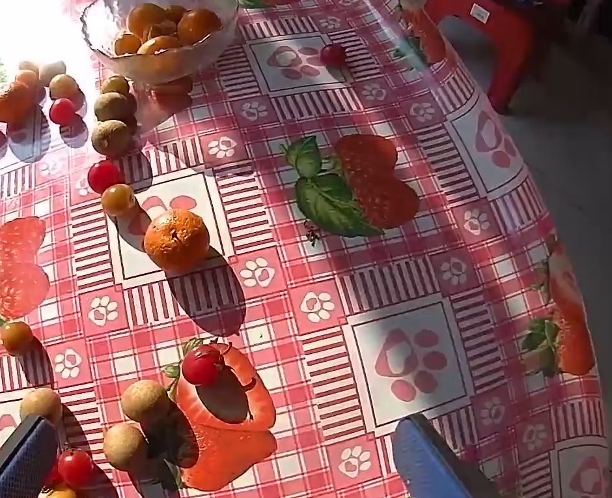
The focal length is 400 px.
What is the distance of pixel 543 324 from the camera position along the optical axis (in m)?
0.232

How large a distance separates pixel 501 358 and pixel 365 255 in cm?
11.3

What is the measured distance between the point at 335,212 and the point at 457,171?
9.9 cm

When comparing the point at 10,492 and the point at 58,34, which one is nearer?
the point at 10,492

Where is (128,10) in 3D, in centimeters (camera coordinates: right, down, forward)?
(-14.0, -21.7, 28.3)

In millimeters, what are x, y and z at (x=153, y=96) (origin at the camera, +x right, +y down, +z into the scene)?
(-111, -122, 279)

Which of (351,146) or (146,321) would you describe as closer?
(146,321)

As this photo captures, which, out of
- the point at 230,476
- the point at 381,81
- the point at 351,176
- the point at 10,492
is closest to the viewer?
the point at 10,492

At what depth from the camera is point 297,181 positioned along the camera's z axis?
26.2 cm

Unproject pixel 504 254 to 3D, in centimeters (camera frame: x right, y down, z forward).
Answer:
(13.7, -0.1, 25.1)

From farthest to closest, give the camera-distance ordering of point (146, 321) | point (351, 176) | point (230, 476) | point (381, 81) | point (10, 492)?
point (381, 81) → point (351, 176) → point (146, 321) → point (230, 476) → point (10, 492)

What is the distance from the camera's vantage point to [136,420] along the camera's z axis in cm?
18.4

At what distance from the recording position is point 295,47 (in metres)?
0.312

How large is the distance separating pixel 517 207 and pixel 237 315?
200 millimetres

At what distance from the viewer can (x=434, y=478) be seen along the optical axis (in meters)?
0.081

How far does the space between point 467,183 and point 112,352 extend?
260 millimetres

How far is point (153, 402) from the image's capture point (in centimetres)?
18.4

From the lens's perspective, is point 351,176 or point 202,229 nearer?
point 202,229

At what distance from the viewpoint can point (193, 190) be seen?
0.827ft

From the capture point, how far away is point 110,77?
0.851 ft

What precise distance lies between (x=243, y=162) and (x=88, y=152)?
115 millimetres

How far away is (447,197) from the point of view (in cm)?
26.8

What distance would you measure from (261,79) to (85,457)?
0.288m
